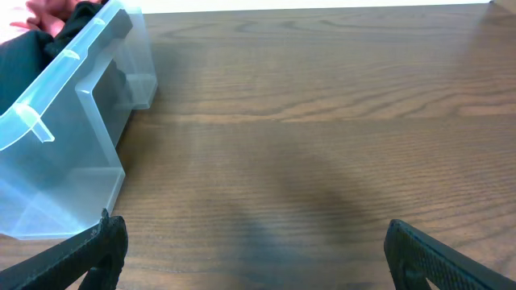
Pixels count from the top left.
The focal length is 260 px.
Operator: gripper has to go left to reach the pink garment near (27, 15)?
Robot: Yes.
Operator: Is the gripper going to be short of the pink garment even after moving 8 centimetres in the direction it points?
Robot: Yes.
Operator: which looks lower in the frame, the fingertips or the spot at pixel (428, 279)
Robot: The spot at pixel (428, 279).
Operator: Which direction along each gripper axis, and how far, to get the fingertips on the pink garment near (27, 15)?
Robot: Left by 18.3 centimetres, up by 7.8 centimetres, forward by 15.8 centimetres.
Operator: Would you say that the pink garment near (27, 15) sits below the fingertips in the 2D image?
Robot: No.
